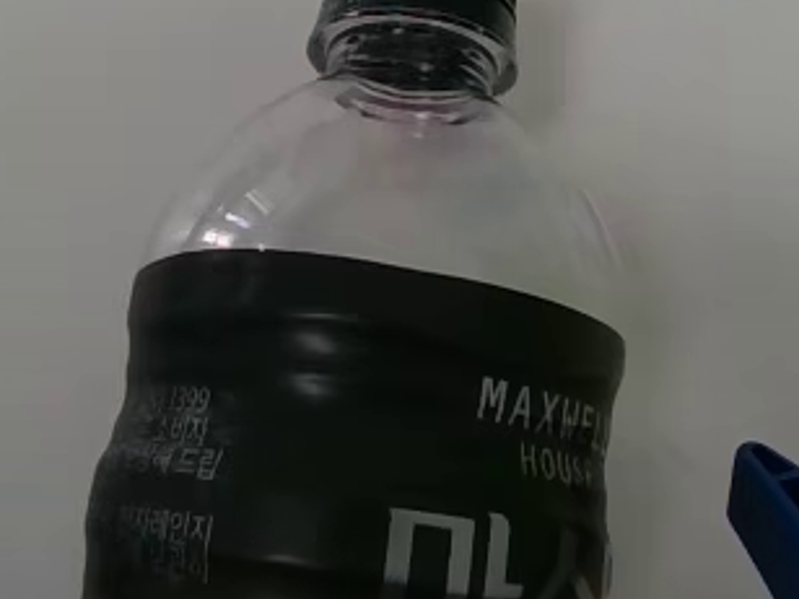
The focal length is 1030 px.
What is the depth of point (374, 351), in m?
0.111
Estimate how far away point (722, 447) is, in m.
0.167
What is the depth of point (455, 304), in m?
0.114
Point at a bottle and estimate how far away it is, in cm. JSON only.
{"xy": [346, 530], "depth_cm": 10.5}
